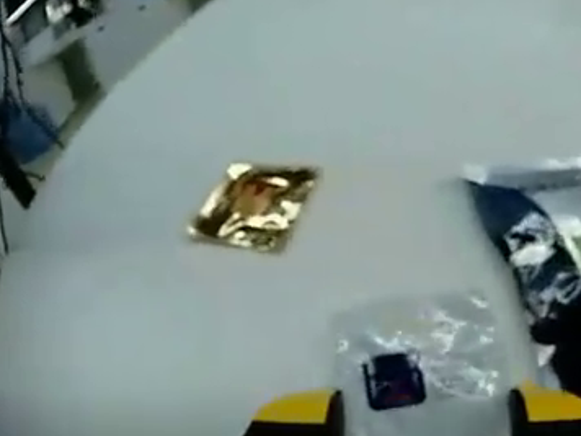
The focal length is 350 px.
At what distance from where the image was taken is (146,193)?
0.248m

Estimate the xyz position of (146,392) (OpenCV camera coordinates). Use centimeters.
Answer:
(-7.9, 8.0, 14.6)

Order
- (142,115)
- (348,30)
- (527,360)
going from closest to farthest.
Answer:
1. (527,360)
2. (142,115)
3. (348,30)

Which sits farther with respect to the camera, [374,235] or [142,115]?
[142,115]

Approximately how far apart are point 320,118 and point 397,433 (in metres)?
0.211

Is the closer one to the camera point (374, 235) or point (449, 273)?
point (449, 273)

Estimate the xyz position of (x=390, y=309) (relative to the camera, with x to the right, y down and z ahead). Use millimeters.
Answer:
(42, 39, 140)

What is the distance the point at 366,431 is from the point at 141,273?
153 millimetres

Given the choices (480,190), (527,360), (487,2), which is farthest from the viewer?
(487,2)

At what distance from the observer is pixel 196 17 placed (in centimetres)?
68.5

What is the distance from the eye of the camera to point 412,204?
17.5 cm

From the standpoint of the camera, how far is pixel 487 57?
278mm

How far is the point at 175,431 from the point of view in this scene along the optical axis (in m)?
0.130

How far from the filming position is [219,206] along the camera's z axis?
21.4 cm

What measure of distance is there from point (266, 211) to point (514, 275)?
0.135 metres

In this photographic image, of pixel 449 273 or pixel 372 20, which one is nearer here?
pixel 449 273

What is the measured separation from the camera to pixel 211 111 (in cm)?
30.5

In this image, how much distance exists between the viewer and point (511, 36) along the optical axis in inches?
12.42

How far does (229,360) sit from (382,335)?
7.0 centimetres

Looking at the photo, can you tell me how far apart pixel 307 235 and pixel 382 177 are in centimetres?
5.7

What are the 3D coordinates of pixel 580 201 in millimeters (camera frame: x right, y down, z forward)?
(156, -12, 141)

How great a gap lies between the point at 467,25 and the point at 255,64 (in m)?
0.266

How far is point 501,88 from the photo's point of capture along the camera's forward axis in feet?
0.770
